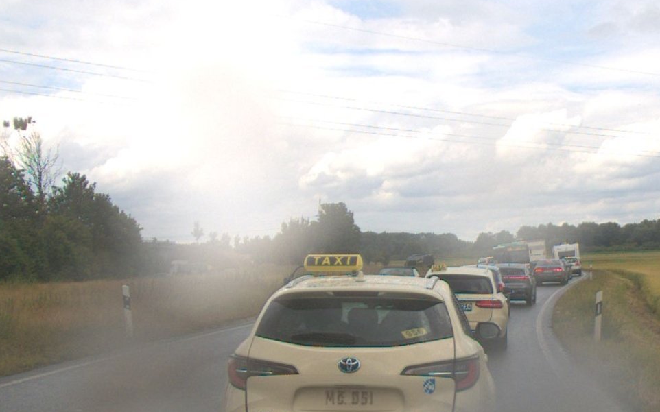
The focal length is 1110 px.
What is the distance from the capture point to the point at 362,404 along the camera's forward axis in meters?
6.28

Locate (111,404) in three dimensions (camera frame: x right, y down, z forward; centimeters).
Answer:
(-237, 207, 1230)

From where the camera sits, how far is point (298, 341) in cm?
653

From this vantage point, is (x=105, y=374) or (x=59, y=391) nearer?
(x=59, y=391)

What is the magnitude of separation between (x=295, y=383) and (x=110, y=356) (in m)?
13.2

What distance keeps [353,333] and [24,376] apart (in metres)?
9.72

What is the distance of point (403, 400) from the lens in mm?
6215

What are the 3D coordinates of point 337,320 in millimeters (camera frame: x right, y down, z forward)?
(52, 791, 8038)

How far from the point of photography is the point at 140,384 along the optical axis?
1440cm

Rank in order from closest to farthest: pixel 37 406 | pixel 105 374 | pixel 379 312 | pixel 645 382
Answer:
pixel 379 312
pixel 37 406
pixel 645 382
pixel 105 374

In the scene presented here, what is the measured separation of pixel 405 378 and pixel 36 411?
6877 mm

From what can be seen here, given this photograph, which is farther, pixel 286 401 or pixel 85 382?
pixel 85 382

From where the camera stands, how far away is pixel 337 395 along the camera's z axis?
630cm

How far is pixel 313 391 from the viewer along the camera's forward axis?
635 cm

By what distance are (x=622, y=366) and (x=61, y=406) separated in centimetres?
739

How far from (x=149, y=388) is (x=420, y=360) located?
27.4ft

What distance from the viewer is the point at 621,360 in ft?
56.4

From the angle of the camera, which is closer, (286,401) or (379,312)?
(286,401)

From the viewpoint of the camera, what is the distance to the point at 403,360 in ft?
20.6

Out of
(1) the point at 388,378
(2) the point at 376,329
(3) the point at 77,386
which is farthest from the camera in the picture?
(3) the point at 77,386

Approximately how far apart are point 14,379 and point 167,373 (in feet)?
6.55

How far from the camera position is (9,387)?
563 inches

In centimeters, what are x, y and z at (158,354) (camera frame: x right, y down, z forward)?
(-292, 242, 1927)
